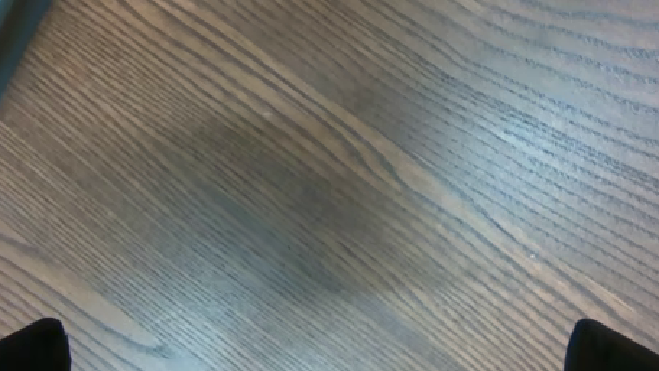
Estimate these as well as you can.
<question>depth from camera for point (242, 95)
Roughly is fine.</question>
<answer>Approx. 23 centimeters</answer>
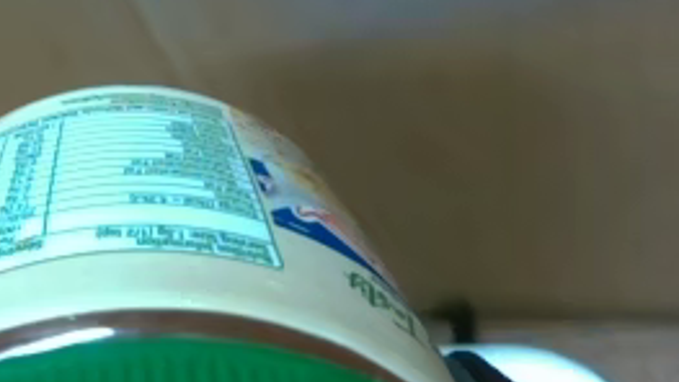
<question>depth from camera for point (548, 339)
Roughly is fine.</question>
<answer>Approx. 28 centimeters</answer>
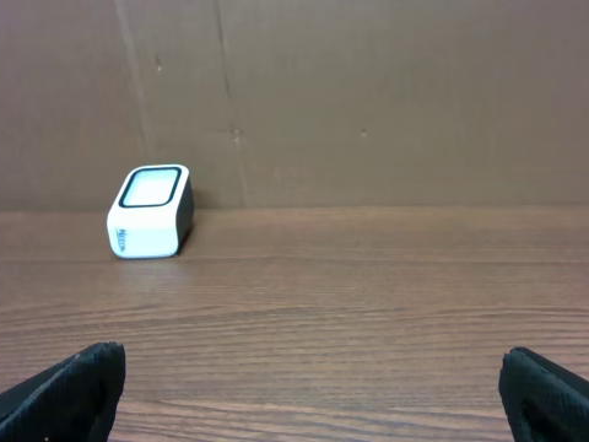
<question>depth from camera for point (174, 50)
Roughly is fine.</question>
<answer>Approx. 57 centimeters</answer>
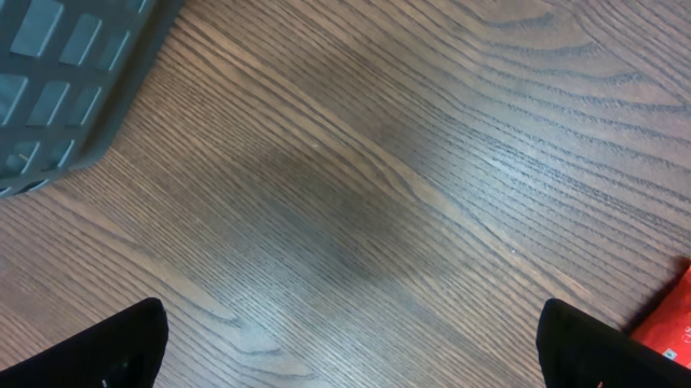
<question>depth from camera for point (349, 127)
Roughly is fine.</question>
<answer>Approx. 23 centimeters</answer>
